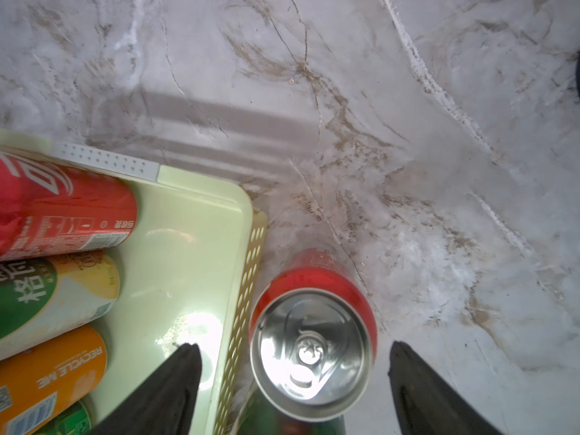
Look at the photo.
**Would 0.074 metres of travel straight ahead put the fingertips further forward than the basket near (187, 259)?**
No

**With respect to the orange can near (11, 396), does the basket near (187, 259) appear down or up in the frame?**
Up

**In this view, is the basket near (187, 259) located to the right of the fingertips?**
No

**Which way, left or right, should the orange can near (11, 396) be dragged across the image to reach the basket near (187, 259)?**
Right

